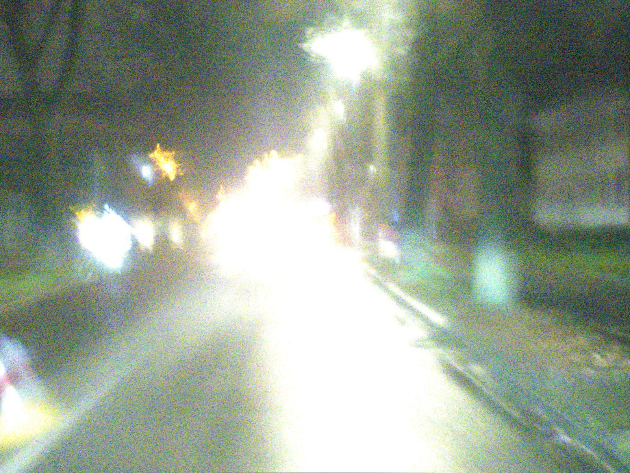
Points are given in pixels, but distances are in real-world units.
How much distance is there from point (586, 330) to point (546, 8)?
487cm

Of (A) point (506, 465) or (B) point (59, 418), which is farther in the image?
(B) point (59, 418)

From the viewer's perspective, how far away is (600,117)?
68731 millimetres

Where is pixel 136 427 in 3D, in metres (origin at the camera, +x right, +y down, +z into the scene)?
(-1.25, 1.32, 9.43)

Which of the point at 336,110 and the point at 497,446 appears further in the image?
the point at 336,110

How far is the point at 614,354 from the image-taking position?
40.3 feet

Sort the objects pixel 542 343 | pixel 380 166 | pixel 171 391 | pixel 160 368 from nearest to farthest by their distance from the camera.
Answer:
pixel 171 391
pixel 160 368
pixel 542 343
pixel 380 166

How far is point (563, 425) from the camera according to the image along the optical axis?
9.57 meters

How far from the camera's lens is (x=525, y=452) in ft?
28.0

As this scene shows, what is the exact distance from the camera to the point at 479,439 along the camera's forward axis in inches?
348

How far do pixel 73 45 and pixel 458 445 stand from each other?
971 inches

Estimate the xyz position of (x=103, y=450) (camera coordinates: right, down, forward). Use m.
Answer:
(-1.31, 1.32, 8.36)

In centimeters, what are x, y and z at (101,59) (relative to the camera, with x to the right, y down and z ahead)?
(-504, -415, 3190)

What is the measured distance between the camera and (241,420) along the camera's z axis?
966 cm

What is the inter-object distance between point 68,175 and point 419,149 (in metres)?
8.54

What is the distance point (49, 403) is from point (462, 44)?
824 inches

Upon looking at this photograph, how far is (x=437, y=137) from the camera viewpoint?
1127 inches

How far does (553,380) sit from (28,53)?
22460 mm

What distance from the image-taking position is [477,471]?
7.92 metres

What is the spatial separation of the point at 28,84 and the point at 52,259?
4.05m

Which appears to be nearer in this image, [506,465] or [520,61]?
[506,465]

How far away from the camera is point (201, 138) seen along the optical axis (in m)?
69.9

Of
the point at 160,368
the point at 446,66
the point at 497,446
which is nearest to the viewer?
the point at 497,446
